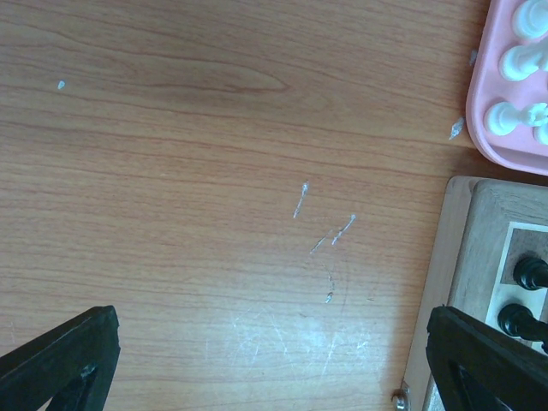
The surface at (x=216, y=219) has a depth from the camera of 18 centimetres.
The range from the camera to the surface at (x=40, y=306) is 17 centimetres.
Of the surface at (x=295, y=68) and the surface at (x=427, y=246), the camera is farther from the surface at (x=427, y=246).
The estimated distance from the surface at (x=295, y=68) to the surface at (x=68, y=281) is 16 centimetres.
